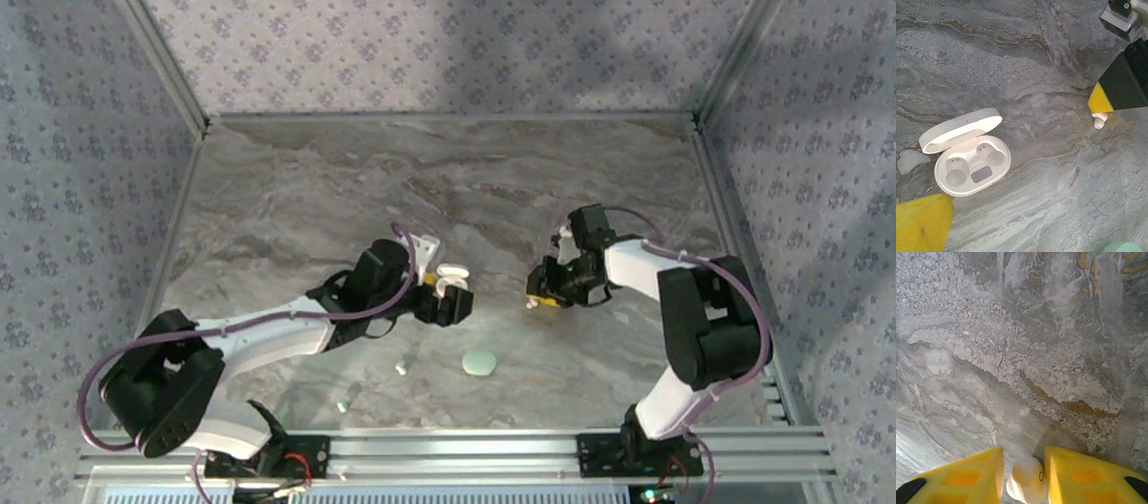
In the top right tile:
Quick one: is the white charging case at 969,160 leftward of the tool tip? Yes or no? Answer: Yes.
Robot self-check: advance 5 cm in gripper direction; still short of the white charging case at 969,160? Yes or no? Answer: Yes.
